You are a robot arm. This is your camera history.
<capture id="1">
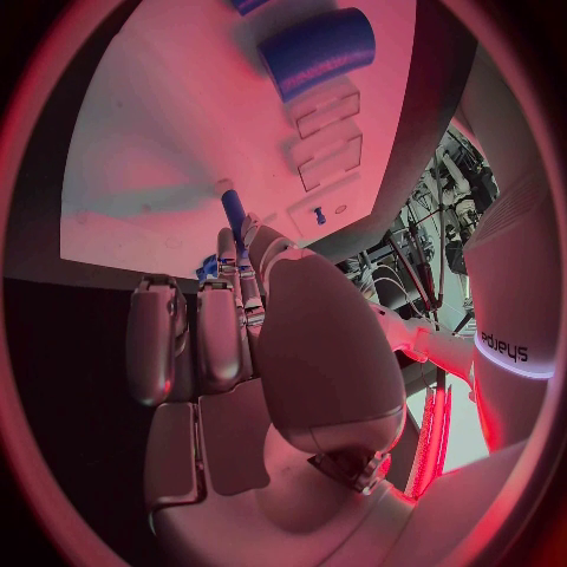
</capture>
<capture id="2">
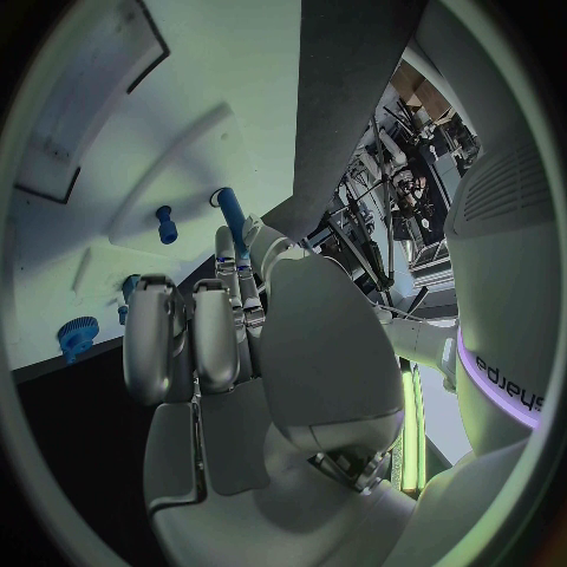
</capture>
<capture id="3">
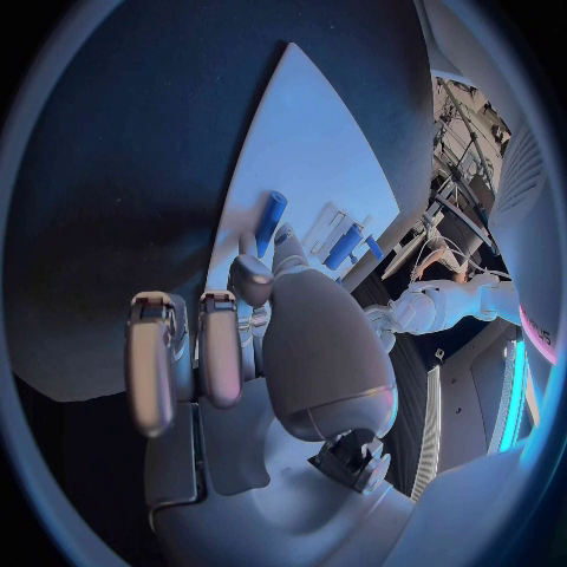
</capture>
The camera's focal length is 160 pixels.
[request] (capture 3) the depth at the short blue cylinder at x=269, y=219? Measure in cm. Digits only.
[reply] 11.8
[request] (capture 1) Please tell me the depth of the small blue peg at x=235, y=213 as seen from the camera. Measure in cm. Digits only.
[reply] 14.3
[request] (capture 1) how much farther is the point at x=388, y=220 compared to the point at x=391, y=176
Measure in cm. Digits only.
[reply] 19.2
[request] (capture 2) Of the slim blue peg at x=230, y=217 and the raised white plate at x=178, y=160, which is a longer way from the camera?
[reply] slim blue peg
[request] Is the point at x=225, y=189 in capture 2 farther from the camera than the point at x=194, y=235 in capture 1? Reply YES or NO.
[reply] NO.
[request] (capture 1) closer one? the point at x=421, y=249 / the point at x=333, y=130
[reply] point at x=333, y=130
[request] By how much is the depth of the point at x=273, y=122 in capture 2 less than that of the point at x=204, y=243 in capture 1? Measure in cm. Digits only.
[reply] 12.2
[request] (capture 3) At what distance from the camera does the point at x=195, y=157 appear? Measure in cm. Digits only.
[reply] 7.3
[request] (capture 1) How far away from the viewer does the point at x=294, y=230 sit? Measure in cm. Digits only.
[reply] 27.3
